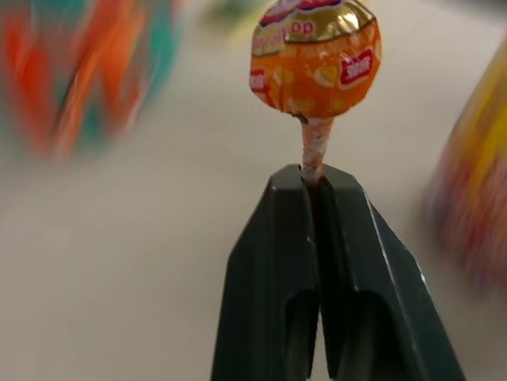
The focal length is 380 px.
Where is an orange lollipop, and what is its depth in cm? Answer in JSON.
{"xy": [315, 52], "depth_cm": 7.6}
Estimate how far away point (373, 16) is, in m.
0.082
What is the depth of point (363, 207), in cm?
7.4
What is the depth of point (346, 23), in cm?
7.8
